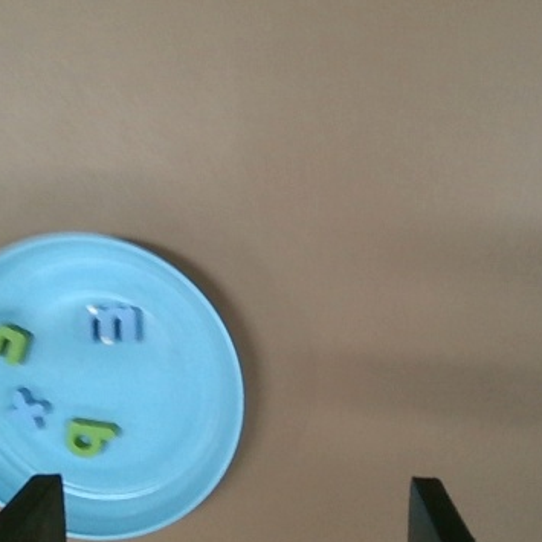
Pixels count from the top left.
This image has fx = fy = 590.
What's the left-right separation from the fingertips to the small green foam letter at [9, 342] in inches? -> left: 6.4 inches
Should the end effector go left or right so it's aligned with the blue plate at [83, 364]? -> left
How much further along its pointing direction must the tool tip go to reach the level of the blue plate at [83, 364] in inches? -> about 8.8 inches
